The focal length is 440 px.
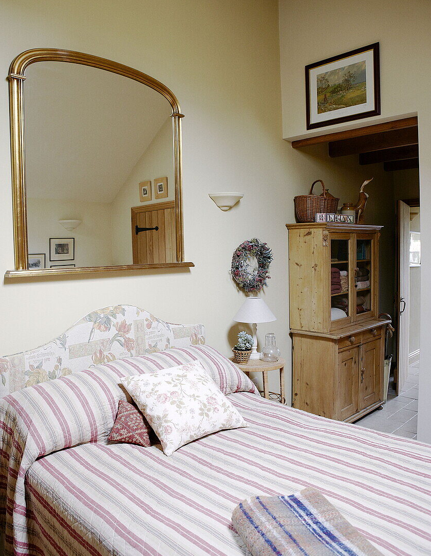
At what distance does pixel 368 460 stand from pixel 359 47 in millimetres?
2760

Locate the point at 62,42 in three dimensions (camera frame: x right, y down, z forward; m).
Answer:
(-0.77, -1.18, 2.22)

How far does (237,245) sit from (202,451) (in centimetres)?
171

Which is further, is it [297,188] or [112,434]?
[297,188]

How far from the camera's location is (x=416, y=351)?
5.75m

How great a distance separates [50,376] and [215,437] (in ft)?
2.80

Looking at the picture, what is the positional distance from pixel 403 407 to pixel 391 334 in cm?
73

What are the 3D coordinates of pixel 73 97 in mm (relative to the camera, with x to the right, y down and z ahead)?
(-728, -923, 2262)

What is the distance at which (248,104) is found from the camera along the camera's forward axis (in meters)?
3.27

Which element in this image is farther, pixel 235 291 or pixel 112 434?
pixel 235 291

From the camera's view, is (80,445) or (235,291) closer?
(80,445)

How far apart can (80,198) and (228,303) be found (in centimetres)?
129

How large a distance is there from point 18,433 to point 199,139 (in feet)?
6.69

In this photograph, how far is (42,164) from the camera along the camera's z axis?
2154 millimetres

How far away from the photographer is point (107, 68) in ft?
7.81

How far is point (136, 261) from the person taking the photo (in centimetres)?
255

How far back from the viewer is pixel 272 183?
11.5 feet

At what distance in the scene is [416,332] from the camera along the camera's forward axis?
5698 mm

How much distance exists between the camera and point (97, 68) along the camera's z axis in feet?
7.70

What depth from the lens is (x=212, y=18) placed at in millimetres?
2987

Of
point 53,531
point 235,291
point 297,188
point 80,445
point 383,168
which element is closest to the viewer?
point 53,531

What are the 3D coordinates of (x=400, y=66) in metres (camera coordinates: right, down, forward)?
(1.23, -1.40, 2.93)

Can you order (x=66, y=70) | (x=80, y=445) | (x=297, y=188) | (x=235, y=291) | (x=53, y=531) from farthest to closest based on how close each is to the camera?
(x=297, y=188) > (x=235, y=291) > (x=66, y=70) > (x=80, y=445) > (x=53, y=531)
